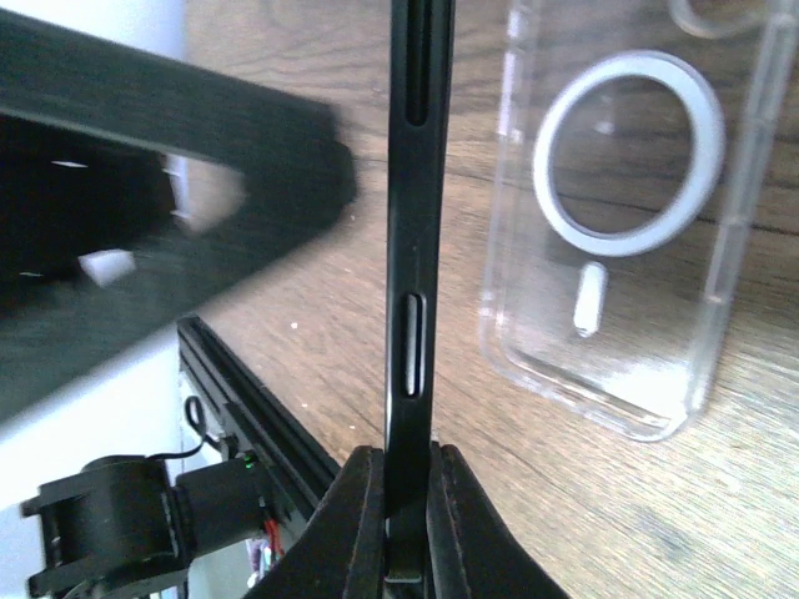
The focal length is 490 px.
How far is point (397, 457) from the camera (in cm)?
7.9
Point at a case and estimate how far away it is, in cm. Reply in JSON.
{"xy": [639, 111], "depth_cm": 13.4}
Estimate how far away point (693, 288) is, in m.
0.128
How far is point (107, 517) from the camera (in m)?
0.306
